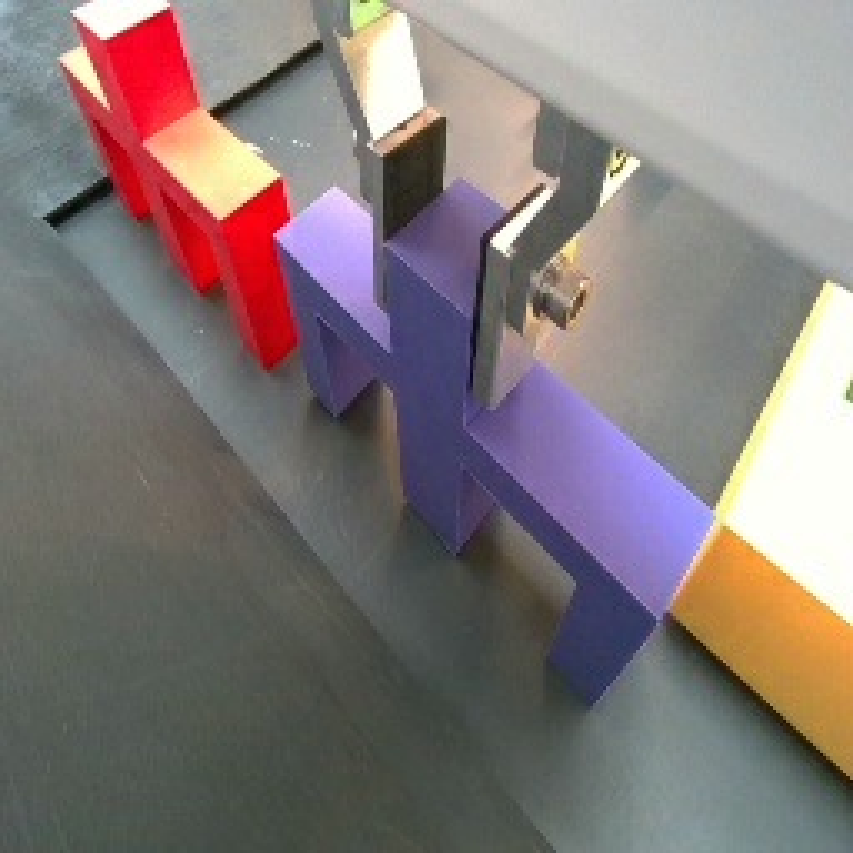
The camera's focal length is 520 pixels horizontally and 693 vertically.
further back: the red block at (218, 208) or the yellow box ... The red block.
